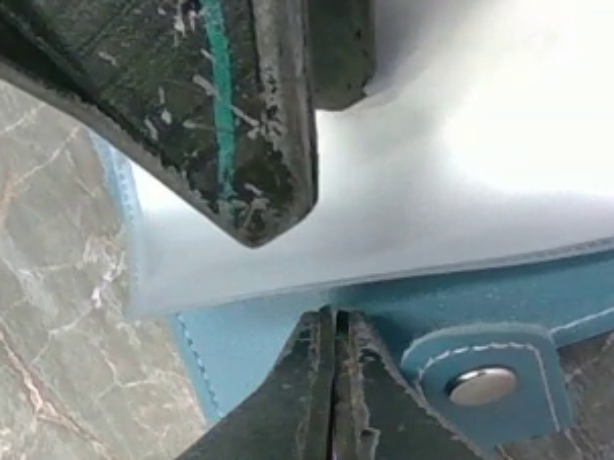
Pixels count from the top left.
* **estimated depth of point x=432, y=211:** 14.4 cm
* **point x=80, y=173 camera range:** 17.3 cm
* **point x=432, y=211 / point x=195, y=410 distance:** 6.4 cm
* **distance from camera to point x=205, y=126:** 10.5 cm
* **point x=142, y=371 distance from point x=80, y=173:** 4.1 cm
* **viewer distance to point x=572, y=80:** 13.6 cm
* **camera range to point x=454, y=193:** 14.3 cm
